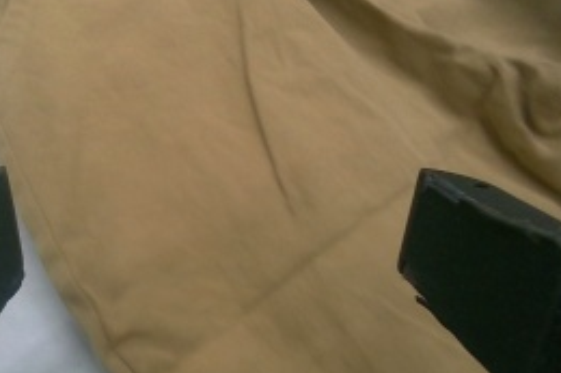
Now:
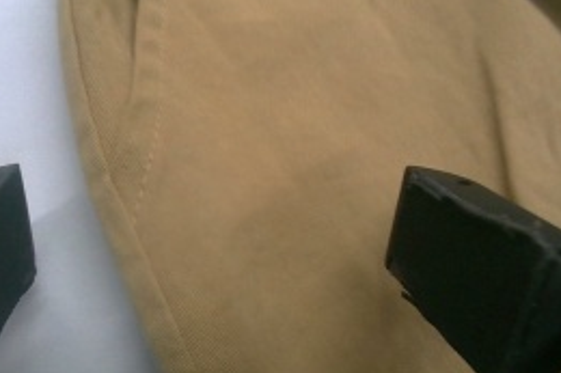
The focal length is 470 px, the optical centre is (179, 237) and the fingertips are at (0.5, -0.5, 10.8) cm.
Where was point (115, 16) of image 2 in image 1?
out of view
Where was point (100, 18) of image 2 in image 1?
out of view
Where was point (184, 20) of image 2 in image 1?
[45, 0]
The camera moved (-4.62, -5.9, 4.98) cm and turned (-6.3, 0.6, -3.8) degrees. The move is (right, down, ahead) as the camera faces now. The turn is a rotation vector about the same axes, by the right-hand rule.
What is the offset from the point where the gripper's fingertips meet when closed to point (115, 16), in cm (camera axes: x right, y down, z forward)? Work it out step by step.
Match in image 1: out of view, so can't triangulate
Depth ~ 12.3 cm
Right of the camera = (x - centre x) * depth / focal length = (115 - 179) * 12.3 / 470 = -1.7 cm
Down from the camera = (y - centre y) * depth / focal length = (16 - 237) * 12.3 / 470 = -5.8 cm
From the fingertips = (right, down, depth) - fingertips = (-1.7, -5.8, 12.3) - (0.5, -0.5, 10.8) = (-2.2, -5.3, 1.5) cm
Between the fingers? no
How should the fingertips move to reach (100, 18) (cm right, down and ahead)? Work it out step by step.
Match in image 1: out of view, so can't triangulate
Depth ~ 12.3 cm
Right of the camera = (x - centre x) * depth / focal length = (100 - 179) * 12.3 / 470 = -2.1 cm
Down from the camera = (y - centre y) * depth / focal length = (18 - 237) * 12.3 / 470 = -5.7 cm
From the fingertips = (right, down, depth) - fingertips = (-2.1, -5.7, 12.3) - (0.5, -0.5, 10.8) = (-2.6, -5.2, 1.5) cm
Between the fingers? no
